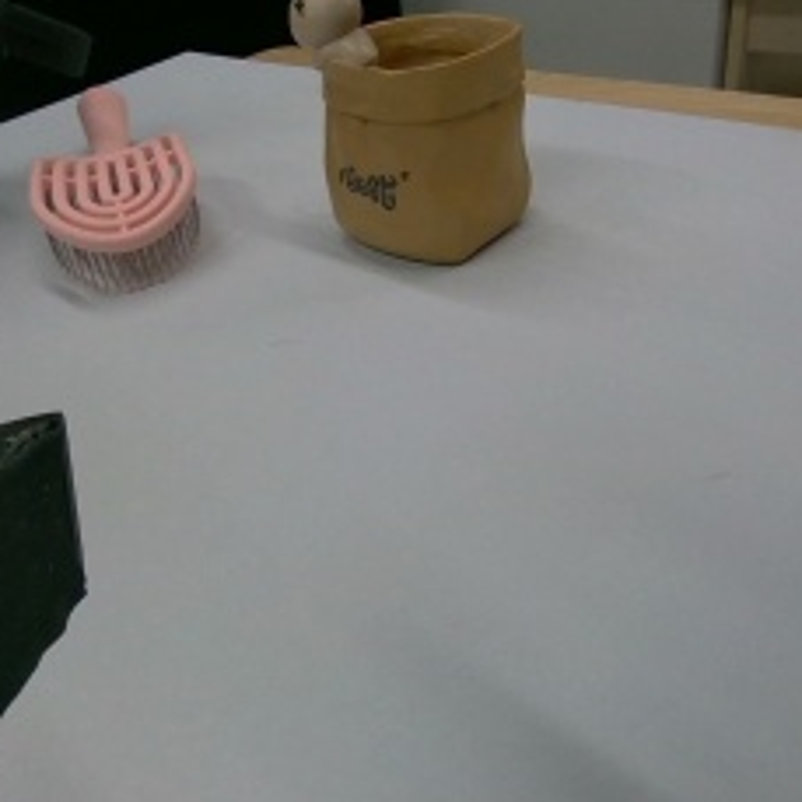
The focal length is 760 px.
Using a camera frame where z increases straight out from the lens, is the z value of the handle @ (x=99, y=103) smaller than that of the tan cup?
no

If the handle were moved to exactly where the tan cup is, would it look bigger in the photo?
yes

To turn away from the handle, should the wrist camera pan right or left?
right

To keep a napkin apart from the handle, which side of the photo, right or left, should it be placed on?
right

